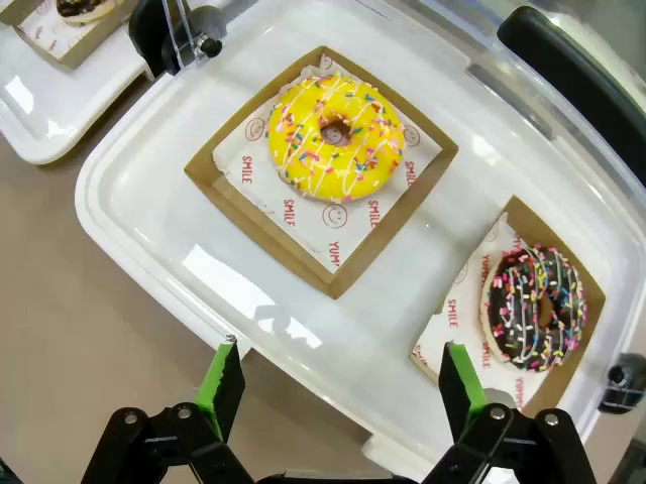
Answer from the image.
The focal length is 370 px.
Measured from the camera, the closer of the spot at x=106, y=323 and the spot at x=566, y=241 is the spot at x=106, y=323.
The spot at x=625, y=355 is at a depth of 9 inches.
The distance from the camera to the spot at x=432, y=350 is 10 inches.
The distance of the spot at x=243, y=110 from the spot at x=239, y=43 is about 3 inches.
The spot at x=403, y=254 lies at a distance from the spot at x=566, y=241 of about 6 inches.
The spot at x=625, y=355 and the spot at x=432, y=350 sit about 7 inches from each other.
